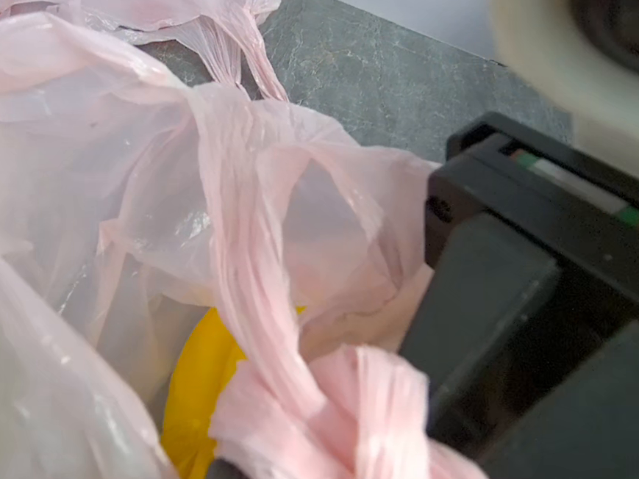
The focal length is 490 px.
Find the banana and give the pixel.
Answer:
[195, 382]

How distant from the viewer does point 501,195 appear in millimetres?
110

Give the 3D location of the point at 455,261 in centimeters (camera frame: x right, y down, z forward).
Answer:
(2.7, 0.4, 10.8)

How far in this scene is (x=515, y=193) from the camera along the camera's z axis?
0.361 feet

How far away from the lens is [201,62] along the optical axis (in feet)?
1.441

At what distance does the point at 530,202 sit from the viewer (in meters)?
0.108

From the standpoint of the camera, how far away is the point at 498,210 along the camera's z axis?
0.108 m

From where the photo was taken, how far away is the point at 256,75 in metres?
0.434

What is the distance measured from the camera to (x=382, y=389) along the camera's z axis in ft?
0.292

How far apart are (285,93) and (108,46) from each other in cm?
31.5

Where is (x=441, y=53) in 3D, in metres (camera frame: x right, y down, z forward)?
(0.126, -0.188, 0.551)

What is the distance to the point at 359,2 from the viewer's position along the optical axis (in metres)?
0.598
